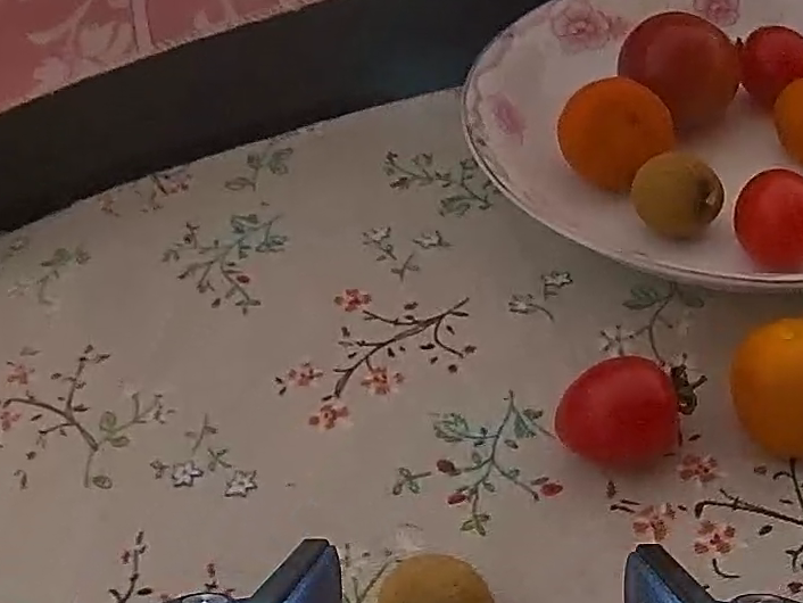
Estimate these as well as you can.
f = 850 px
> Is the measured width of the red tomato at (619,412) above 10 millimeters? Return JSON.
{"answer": true}
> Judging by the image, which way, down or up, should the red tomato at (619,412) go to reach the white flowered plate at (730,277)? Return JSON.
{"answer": "up"}
